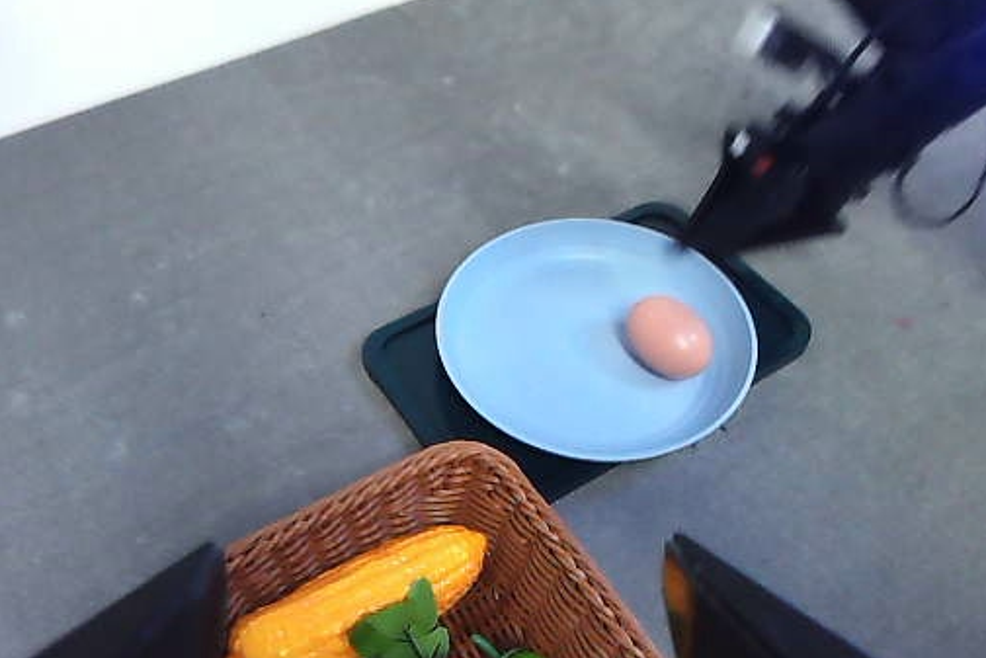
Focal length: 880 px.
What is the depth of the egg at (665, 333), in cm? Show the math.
True size ≈ 6.2 cm
Opposite edges: (636, 304), (702, 370)
Size in the image = √((702 - 636)² + (370 - 304)²) = 93 px
Depth = focal length × true size / size in the image = 880 × 6.2 / 93 = 58.7 cm
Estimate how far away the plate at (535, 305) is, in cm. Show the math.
True size ≈ 20.6 cm
Opposite edges: (438, 339), (754, 339)
Size in the image = 754 - 438 = 316 px
Depth = focal length × true size / size in the image = 880 × 20.6 / 316 = 57.4 cm
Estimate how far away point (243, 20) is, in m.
0.793
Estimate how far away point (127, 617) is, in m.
0.101
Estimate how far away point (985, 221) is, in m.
0.679
